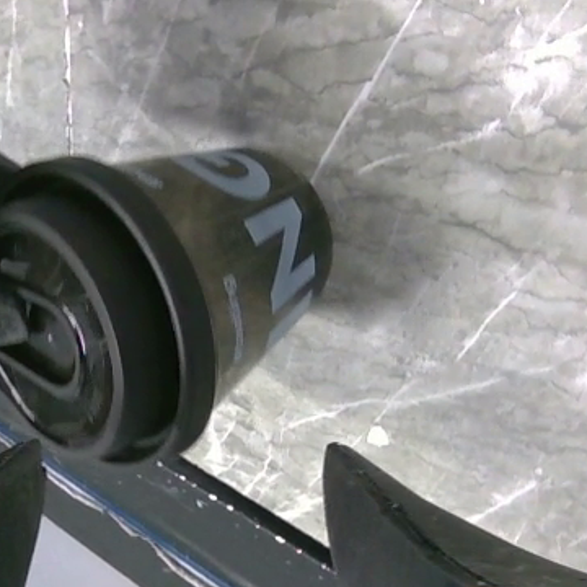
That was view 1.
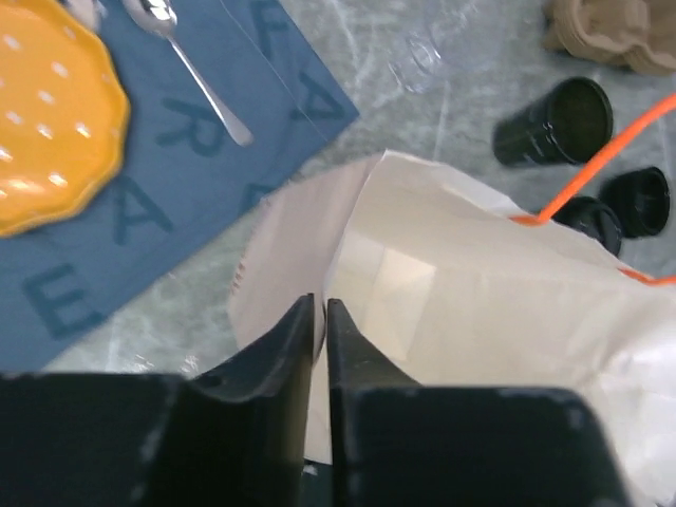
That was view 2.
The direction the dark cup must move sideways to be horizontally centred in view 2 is left.
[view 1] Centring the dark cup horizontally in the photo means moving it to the right.
